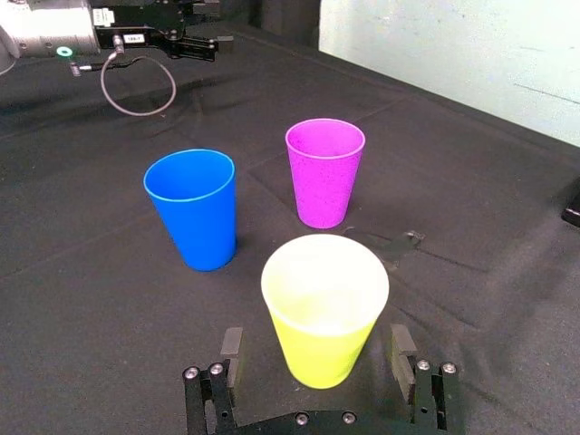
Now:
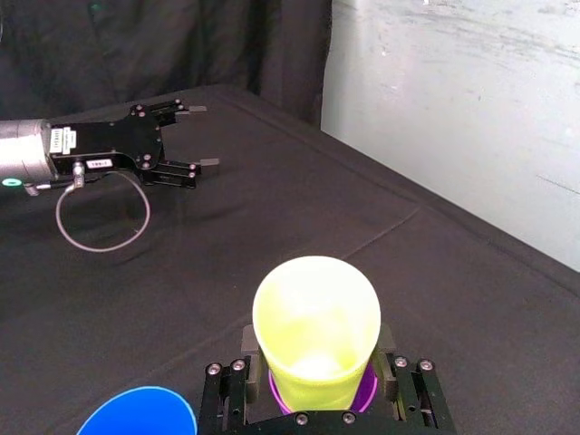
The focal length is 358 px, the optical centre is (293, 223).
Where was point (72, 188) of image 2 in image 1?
[113, 55]
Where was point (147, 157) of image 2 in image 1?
[173, 31]
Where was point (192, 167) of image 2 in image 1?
[211, 41]
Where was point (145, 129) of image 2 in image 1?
[169, 12]
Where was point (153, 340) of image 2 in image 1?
hidden
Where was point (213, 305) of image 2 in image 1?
[232, 157]
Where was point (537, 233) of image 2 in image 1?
hidden
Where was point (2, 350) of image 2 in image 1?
[66, 185]
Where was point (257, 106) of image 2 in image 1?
[259, 35]
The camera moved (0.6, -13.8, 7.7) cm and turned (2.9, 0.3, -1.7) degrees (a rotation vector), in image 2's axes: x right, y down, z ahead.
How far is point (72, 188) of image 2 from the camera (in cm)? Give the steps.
In image 1: (113, 55)
Lens distortion: small
Without the rotation = (113, 55) rotated by (-2.9, -0.3, 1.7) degrees = (119, 71)
Disparity in y = 71 − 188 = -117 px
Pixels from centre = 71 − 223 = -152 px
Depth = (focal length × move down − pixels from centre × move ahead) / disparity = (358 × (-13.8) − (-152) × 7.7) / (-117) = (-4940.4 − (-1170.4)) / (-117) = -3770 / (-117) = 32.2 cm
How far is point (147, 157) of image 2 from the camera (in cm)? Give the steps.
In image 1: (173, 31)
Lens distortion: small
Without the rotation = (173, 31) rotated by (-2.9, -0.3, 1.7) degrees = (179, 50)
Disparity in y = 50 − 157 = -107 px
Pixels from centre = 50 − 223 = -173 px
Depth = (focal length × move down − pixels from centre × move ahead) / disparity = (358 × (-13.8) − (-173) × 7.7) / (-107) = (-4940.4 − (-1332.1)) / (-107) = -3608.3 / (-107) = 33.7 cm
